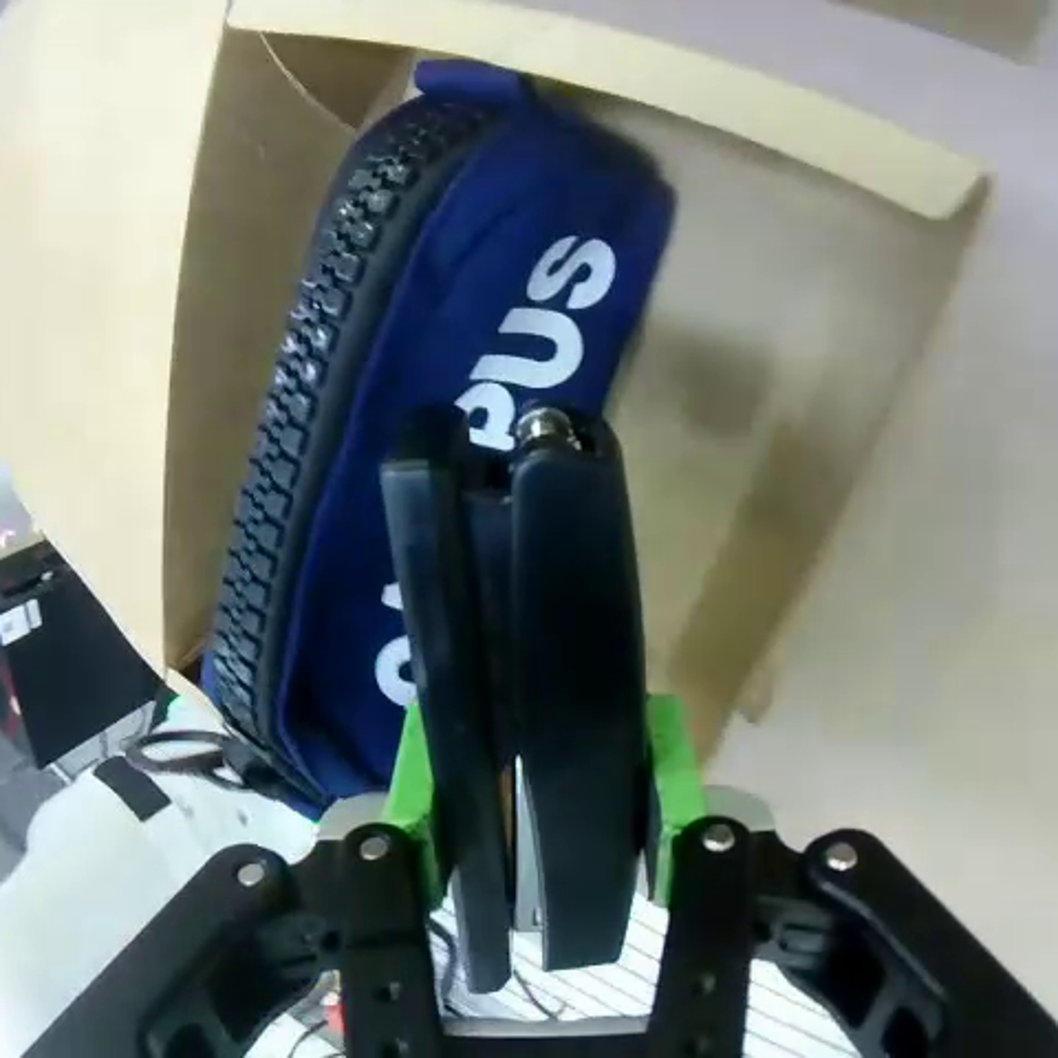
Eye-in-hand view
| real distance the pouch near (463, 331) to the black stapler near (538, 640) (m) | 0.099 |
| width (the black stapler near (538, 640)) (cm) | 3.4 |
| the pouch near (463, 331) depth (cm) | 18.6 |
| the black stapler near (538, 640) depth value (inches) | 4.4 |
